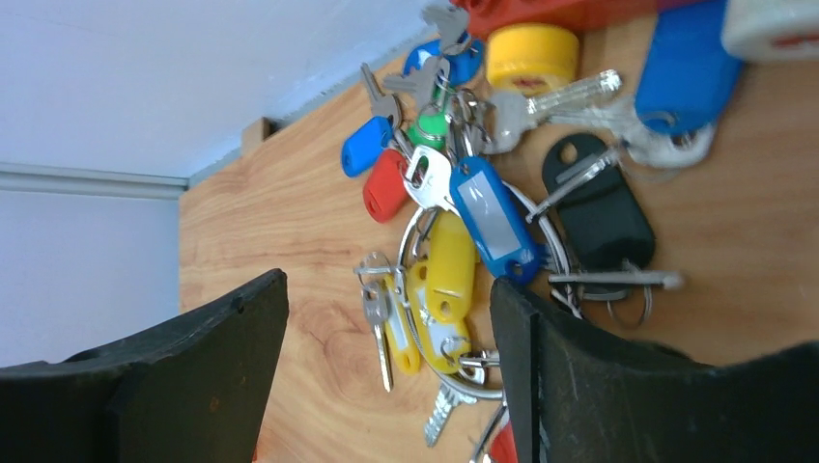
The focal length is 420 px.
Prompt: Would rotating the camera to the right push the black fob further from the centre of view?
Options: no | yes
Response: no

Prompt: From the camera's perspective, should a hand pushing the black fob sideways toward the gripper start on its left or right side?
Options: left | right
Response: right

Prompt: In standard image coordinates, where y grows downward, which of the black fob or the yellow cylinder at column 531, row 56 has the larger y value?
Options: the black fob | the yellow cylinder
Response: the black fob

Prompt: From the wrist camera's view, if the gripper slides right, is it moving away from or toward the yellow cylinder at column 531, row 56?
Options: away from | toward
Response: toward

